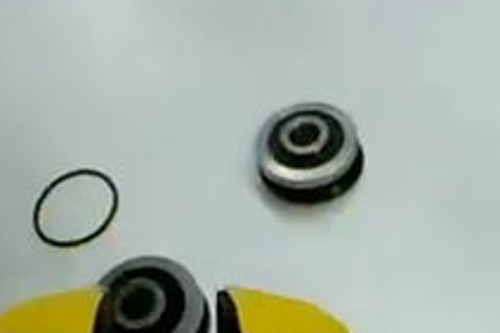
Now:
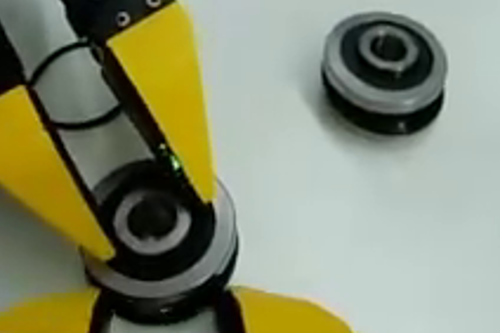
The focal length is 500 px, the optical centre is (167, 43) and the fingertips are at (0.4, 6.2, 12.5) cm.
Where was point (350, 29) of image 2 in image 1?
[272, 127]
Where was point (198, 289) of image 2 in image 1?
out of view
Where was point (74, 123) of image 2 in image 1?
[72, 240]
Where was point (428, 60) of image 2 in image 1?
[339, 135]
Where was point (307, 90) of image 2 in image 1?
[250, 182]
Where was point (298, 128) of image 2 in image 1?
[250, 211]
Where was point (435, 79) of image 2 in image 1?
[349, 147]
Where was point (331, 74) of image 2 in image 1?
[264, 168]
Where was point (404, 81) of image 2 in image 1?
[325, 156]
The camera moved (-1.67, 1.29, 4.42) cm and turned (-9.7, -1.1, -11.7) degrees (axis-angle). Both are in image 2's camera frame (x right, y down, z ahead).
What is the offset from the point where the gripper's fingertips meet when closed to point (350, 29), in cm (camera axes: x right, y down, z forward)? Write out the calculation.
In image 1: (272, 127)
Lens distortion: small
Without the rotation = (272, 127) rotated by (9.7, 1.1, 11.7) degrees = (270, 62)
Disparity in x = 270 - 350 = -80 px
Pixels from centre = 270 - 167 = 103 px
Depth = (focal length · move right - pixels from centre · move ahead) / disparity = (500 · (-1.67) - 103 · 4.42) / (-80) = (-835 - 455.26) / (-80) = -1290.26 / (-80) = 16.1 cm
Right of the camera ≈ 6.2 cm
Down from the camera ≈ -0.5 cm
Offset = (right, down, depth) - fingertips = (6.2, -0.5, 16.1) - (0.4, 6.2, 12.5) = (5.8, -6.7, 3.6) cm
If I closed now, would that point be between the fingertips? no
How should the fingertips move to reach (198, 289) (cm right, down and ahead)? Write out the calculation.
In image 1: out of view, so can't triangulate
Depth by eye ≈ 10.9 cm
Right of the camera ≈ 0.7 cm
Down from the camera ≈ 5.8 cm
Offset = (right, down, depth) - fingertips = (0.7, 5.8, 10.9) - (0.4, 6.2, 12.5) = (0.3, -0.4, -1.6) cm
If I closed now, would that point be between the fingertips? yes
